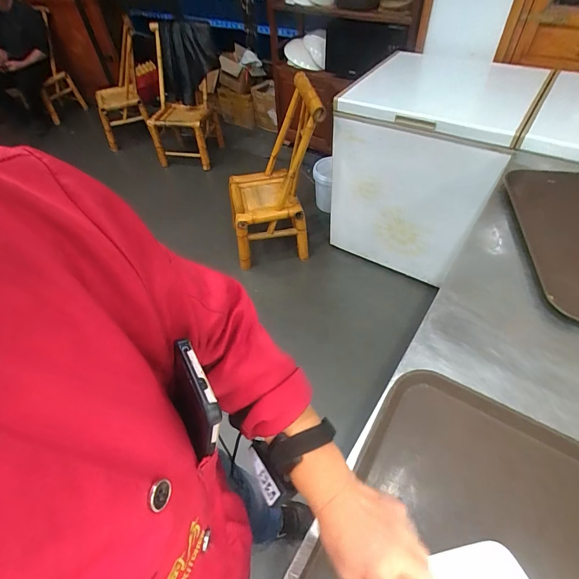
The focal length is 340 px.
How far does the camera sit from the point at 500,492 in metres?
0.54

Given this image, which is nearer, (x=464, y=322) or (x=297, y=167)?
(x=464, y=322)

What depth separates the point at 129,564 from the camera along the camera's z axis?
7.33 inches

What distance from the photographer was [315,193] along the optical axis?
86.84 inches

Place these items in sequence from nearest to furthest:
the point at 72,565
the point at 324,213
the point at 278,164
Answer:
the point at 72,565 → the point at 324,213 → the point at 278,164

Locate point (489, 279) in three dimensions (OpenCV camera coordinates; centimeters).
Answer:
(49.1, -2.5, 84.1)

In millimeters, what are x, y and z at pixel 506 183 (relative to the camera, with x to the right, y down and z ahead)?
(640, -314, 1011)

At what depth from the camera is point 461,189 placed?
55.80 inches

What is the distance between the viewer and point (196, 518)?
0.814 ft

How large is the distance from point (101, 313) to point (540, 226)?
1.09 meters

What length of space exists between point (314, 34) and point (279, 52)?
276mm

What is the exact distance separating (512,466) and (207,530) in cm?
52.1

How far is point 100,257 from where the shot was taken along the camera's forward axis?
0.22m

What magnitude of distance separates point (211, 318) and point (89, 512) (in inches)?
7.39

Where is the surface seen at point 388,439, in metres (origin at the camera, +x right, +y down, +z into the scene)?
(0.169, 0.255, 0.584)

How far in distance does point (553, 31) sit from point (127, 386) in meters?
2.14

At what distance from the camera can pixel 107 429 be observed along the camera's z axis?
19.4cm

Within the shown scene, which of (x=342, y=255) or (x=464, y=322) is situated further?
(x=342, y=255)

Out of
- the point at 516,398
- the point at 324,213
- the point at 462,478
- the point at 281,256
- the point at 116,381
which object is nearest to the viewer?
the point at 116,381

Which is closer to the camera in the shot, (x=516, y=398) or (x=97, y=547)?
(x=97, y=547)

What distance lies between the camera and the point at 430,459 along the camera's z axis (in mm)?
569

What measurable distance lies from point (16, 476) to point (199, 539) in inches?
6.74

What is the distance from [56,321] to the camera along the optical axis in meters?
0.19
